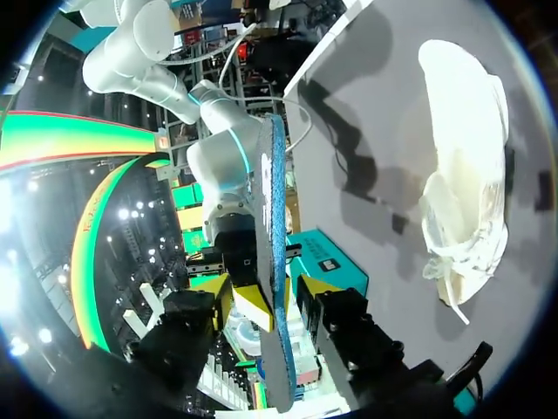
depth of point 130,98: 4.199 meters
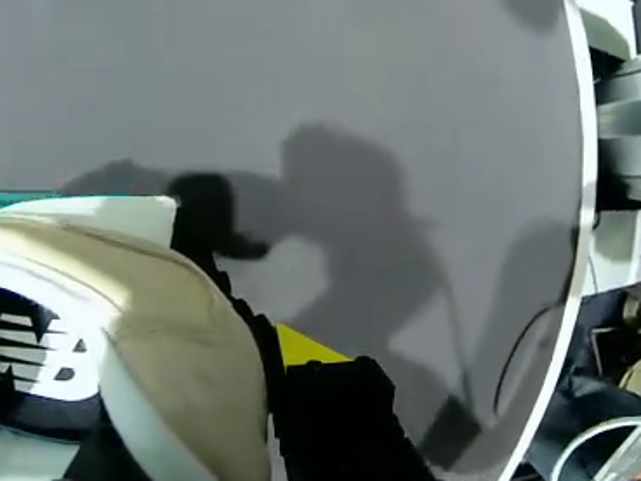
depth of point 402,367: 0.457 meters
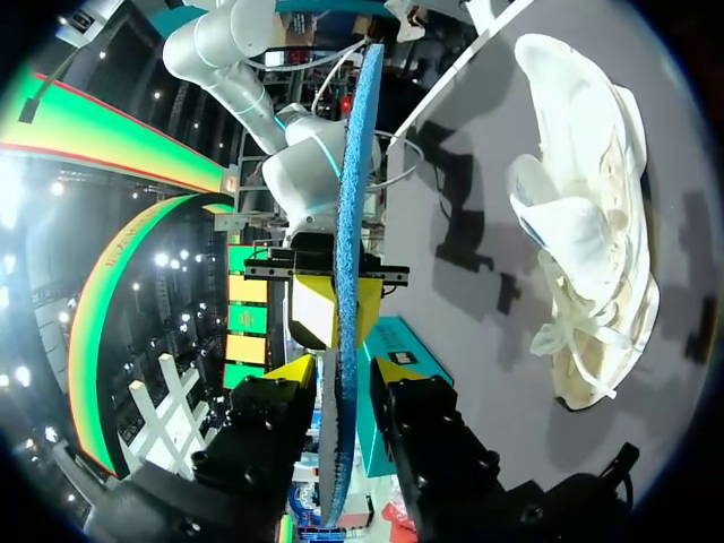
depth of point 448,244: 0.444 meters
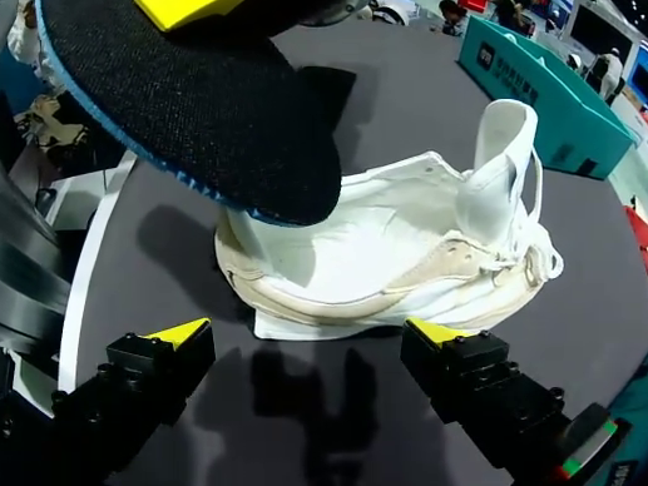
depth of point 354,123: 0.327 meters
